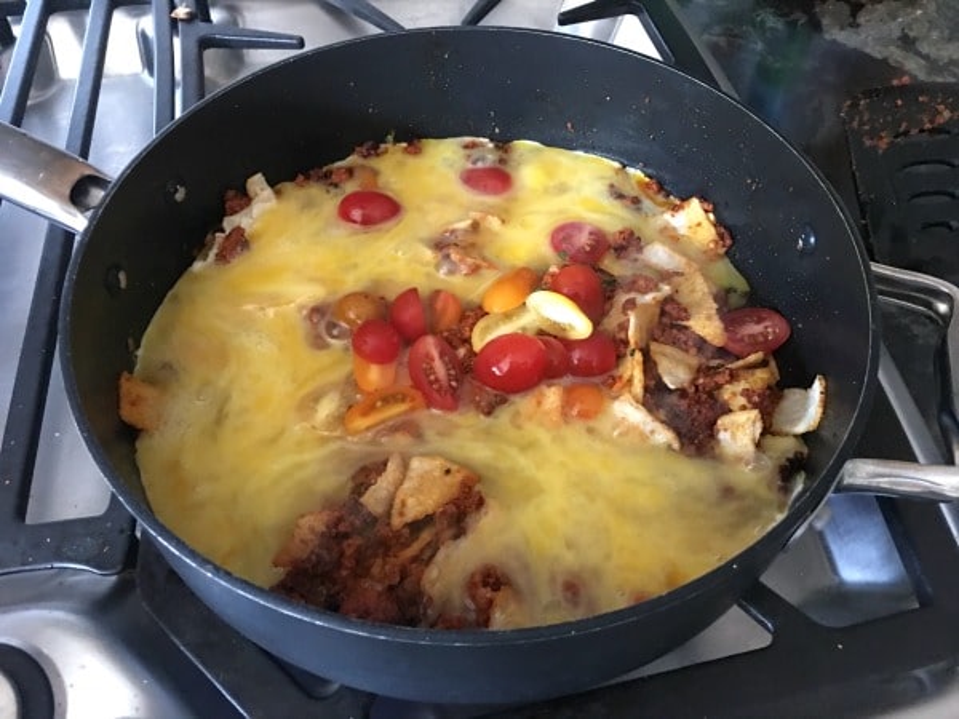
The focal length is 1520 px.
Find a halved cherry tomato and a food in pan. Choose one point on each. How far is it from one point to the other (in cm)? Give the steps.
Halved cherry tomato: pixel (382, 408), depth ≈ 54.9 cm
Food in pan: pixel (465, 387), depth ≈ 56.2 cm
Offset across the image ≈ 3.1 cm
Depth offset = 56.2 − 54.9 = 1.3 cm
Straight-line distance = √(offset across the image² + depth offset²) = √(3.1² + 1.3²) = 3.4 cm
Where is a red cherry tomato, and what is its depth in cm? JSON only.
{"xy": [512, 363], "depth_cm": 55.1}
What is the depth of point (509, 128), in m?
0.642
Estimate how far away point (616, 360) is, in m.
0.571
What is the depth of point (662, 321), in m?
0.586
